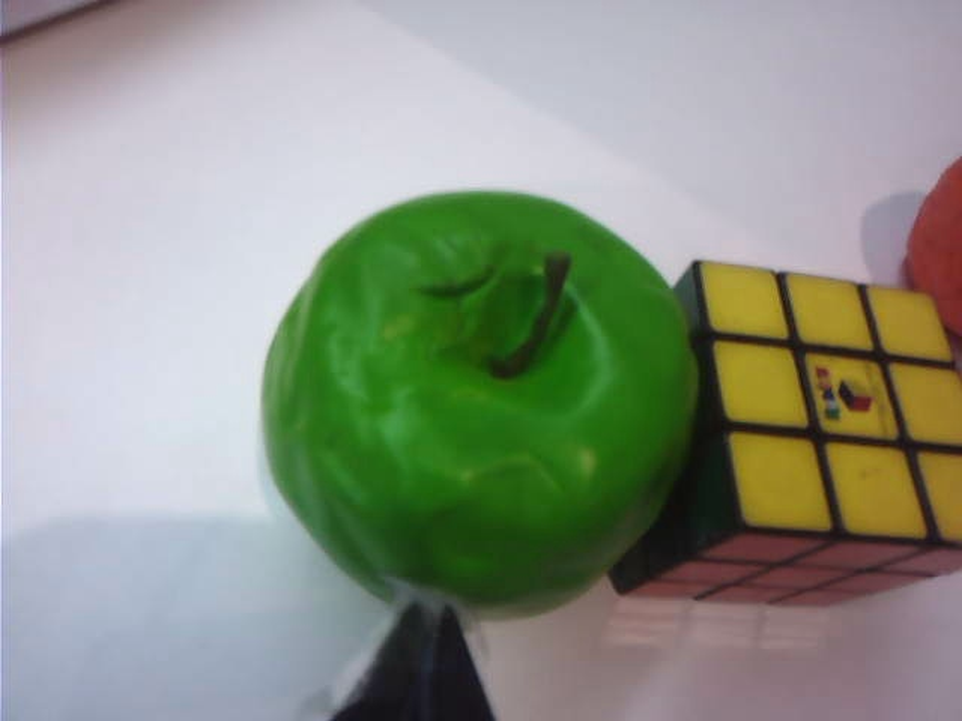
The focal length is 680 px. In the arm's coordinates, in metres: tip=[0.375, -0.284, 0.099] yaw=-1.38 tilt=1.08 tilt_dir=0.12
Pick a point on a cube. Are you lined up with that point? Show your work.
Cube: at (816, 496)
Where the gripper would land if lowered vertically: (407, 692)
Offset right in the picture ≈ 0.065 m
Offset up in the picture ≈ 0.027 m
Picture right, in the arm's axes = (cos(yaw), sin(yaw)) = (cos(-1.38), sin(-1.38)) = (0.190, -0.982)
Picture up, in the arm's axes = (-sin(yaw), cos(yaw)) = (0.982, 0.190)
Move = offset right × picture right + offset up × picture up = 0.065 × (0.190, -0.982) + 0.027 × (0.982, 0.190) = (0.039, -0.059) m
Goal = tip + move = (0.375, -0.284) + (0.039, -0.059) = (0.414, -0.343) m
Distance to move = √(0.039² + (-0.059)²) = 0.071 m
Lined up (within 0.02 m)? 0.071 ≥ 0.02, so no
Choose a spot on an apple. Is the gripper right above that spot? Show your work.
Apple: at (483, 376)
Where the gripper would land if lowered vertically: (407, 692)
Offset right in the picture ≈ 0.005 m
Offset up in the picture ≈ 0.038 m
Picture right, in the arm's axes = (cos(yaw), sin(yaw)) = (cos(-1.38), sin(-1.38)) = (0.190, -0.982)
Picture up, in the arm's axes = (-sin(yaw), cos(yaw)) = (0.982, 0.190)
Move = offset right × picture right + offset up × picture up = 0.005 × (0.190, -0.982) + 0.038 × (0.982, 0.190) = (0.038, 0.002) m
Goal = tip + move = (0.375, -0.284) + (0.038, 0.002) = (0.413, -0.282) m
Distance to move = √(0.038² + 0.002²) = 0.038 m
Lined up (within 0.02 m)? 0.038 ≥ 0.02, so no
